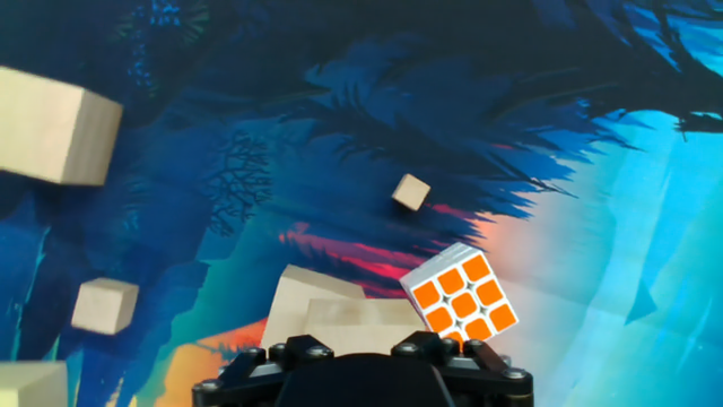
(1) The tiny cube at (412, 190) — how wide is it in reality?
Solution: around 2.2 cm
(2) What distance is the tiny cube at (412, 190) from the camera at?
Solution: around 37.2 cm
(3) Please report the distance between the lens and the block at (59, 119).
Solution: around 31.8 cm
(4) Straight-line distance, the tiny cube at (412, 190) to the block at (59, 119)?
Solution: around 23.5 cm
